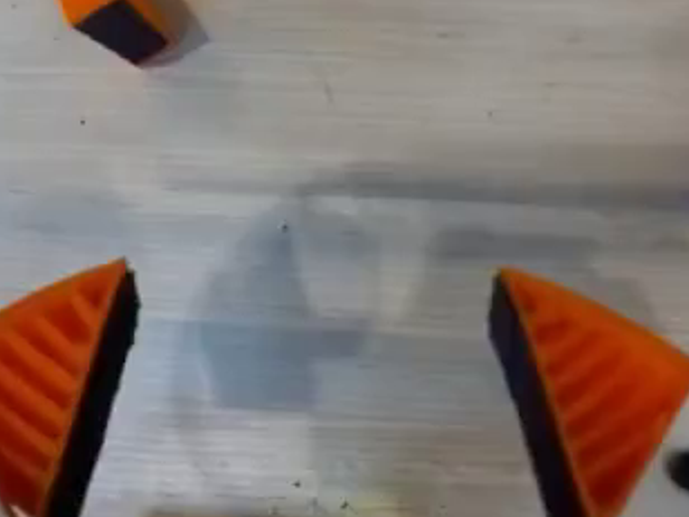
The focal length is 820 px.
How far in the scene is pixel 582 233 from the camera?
1.134 feet

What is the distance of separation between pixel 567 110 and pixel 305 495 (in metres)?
0.20

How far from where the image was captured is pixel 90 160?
1.125ft

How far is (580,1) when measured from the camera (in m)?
0.34

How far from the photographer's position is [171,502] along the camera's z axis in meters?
0.35

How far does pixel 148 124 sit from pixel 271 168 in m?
0.06

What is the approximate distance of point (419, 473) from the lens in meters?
0.35

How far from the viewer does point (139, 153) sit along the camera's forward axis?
1.125 ft

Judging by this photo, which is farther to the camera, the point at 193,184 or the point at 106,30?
the point at 193,184

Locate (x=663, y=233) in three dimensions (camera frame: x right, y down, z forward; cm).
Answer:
(13.1, -1.0, 34.6)

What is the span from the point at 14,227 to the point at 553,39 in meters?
0.24

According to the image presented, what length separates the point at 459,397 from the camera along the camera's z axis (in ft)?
1.15

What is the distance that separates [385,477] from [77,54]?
222mm

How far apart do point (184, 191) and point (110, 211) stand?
1.30 inches

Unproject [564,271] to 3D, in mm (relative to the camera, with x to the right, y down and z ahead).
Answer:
(91, 6, 346)

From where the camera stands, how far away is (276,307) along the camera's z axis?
0.35 metres

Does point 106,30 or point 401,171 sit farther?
point 401,171

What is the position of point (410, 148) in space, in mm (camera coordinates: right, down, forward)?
(27, -45, 343)

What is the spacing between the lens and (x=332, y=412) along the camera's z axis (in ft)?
1.15

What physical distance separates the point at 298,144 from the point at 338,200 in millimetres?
29
